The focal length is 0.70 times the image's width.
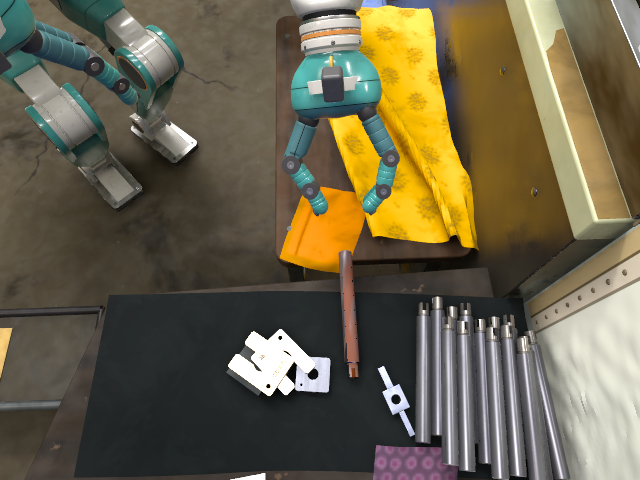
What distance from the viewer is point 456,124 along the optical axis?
70.1 centimetres

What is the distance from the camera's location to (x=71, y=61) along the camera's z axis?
1.149 feet

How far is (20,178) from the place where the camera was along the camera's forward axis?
1314mm

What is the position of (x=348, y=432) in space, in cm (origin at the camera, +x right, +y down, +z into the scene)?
(3.0, 20.5, 48.5)

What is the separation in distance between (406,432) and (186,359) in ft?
0.84

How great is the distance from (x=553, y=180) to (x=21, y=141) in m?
1.48

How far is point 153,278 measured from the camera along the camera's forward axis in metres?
1.19

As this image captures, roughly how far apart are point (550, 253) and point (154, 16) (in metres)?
1.60

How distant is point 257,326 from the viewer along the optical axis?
53.2cm

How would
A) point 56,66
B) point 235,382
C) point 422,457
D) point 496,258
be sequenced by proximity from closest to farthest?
point 422,457
point 235,382
point 496,258
point 56,66

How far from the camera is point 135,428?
48.8cm

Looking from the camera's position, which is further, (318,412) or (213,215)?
(213,215)

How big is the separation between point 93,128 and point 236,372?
2.166 ft

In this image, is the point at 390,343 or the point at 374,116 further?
the point at 390,343

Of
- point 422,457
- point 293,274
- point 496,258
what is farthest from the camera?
point 293,274

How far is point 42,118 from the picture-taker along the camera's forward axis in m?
0.85

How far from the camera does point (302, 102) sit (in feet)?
1.46

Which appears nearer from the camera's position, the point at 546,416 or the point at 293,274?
the point at 546,416

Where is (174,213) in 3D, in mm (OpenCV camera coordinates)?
(-403, -73, 1264)

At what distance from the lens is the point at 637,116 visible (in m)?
0.35

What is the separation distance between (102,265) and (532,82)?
43.67 inches

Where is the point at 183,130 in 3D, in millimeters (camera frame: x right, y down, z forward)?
(-413, -331, 1379)

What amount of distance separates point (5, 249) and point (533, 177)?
4.294ft
